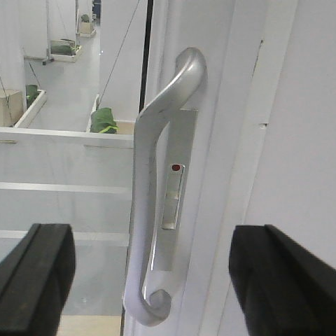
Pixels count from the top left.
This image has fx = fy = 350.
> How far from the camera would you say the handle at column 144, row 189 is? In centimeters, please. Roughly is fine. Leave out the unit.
33
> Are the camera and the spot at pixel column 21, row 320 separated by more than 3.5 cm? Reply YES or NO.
YES
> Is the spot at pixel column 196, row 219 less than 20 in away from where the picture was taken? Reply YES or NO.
YES
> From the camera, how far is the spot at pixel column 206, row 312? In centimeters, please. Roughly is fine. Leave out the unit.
49
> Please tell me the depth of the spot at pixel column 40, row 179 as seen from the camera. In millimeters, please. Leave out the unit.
386
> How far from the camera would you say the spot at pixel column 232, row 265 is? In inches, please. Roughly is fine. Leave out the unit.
5
